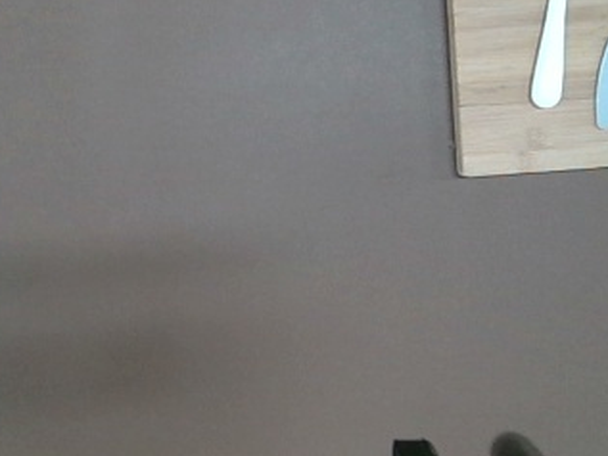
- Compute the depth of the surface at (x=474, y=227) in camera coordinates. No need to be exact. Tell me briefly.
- The surface at (x=474, y=227) lies at roughly 611 millimetres from the camera.
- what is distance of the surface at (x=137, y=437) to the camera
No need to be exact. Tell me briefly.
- The surface at (x=137, y=437) lies at roughly 613 millimetres from the camera.
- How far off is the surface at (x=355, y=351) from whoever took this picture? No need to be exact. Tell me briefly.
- The estimated depth of the surface at (x=355, y=351) from the camera is 617 millimetres.
